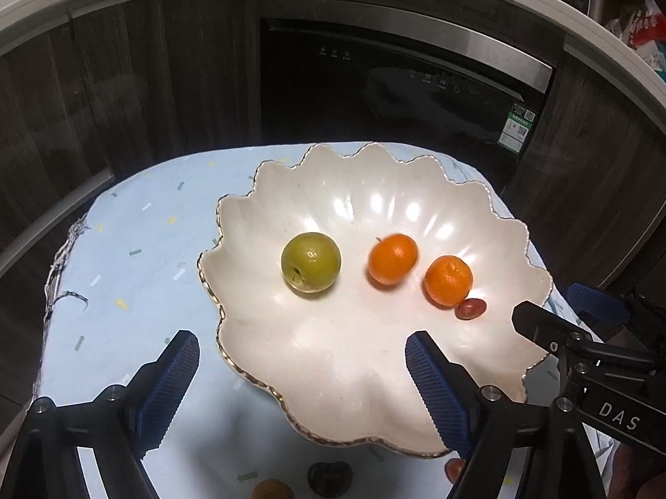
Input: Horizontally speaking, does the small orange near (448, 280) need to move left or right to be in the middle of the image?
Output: Left
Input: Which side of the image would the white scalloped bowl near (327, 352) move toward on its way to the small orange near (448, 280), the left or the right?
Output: Right
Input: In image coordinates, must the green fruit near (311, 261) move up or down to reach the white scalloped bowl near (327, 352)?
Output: Down
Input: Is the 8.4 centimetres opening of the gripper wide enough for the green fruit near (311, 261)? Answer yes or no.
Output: Yes
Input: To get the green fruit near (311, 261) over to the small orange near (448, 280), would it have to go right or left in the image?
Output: Right
